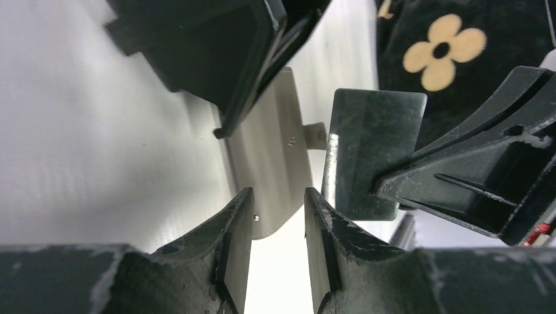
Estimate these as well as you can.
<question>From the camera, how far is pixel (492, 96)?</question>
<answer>18.2 cm.</answer>
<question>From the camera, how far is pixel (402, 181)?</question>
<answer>16.9 cm.</answer>
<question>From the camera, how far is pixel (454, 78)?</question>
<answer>40.8 cm.</answer>
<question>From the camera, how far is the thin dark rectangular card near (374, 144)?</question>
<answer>16.4 cm.</answer>
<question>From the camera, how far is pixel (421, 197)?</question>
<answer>17.4 cm.</answer>
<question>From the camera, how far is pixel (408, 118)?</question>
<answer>16.0 cm.</answer>
